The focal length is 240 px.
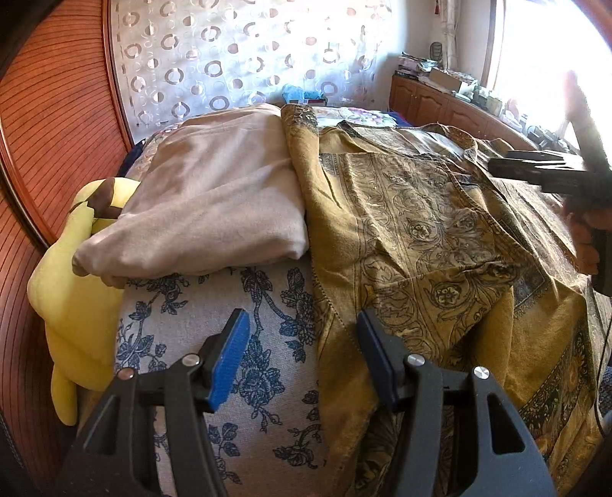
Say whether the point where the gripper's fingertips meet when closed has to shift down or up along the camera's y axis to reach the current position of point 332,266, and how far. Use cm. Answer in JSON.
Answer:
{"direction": "up", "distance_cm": 2.7}

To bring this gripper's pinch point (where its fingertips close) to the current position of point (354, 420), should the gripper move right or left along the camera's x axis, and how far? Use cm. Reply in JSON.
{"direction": "right", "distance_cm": 2.2}

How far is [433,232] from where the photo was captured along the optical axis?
0.515 ft

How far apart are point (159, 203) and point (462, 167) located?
0.32m

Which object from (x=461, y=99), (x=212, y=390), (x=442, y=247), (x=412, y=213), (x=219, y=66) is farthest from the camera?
(x=219, y=66)

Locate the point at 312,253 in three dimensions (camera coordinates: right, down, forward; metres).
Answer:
(0.005, 0.000, 0.136)

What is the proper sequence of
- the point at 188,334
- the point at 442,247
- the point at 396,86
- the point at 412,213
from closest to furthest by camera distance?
the point at 188,334, the point at 442,247, the point at 412,213, the point at 396,86

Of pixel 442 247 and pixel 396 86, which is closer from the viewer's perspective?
pixel 442 247

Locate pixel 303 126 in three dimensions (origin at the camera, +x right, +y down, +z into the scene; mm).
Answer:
(0, -108, 179)

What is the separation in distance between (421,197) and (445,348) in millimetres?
135

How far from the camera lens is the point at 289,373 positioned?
10.5cm

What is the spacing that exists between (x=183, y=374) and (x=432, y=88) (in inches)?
81.30

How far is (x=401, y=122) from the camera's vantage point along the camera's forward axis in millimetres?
1153

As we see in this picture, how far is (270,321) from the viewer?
0.12 m

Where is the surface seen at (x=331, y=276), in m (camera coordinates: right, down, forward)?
(0.015, 0.012, 0.128)

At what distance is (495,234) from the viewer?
13.4cm

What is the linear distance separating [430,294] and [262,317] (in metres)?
0.10

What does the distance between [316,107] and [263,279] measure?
1356mm

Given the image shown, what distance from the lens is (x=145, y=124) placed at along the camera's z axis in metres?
1.40

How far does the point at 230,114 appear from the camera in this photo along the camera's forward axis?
0.22m

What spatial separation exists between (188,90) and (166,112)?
0.861 feet

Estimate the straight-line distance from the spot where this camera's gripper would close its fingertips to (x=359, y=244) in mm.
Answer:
51

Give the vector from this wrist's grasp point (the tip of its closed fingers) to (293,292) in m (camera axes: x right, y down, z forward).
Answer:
(-0.006, -0.012, 0.004)

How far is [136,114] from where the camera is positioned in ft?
4.25

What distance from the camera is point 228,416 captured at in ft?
0.29

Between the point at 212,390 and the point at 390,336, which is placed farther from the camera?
the point at 390,336

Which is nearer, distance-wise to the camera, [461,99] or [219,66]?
[461,99]
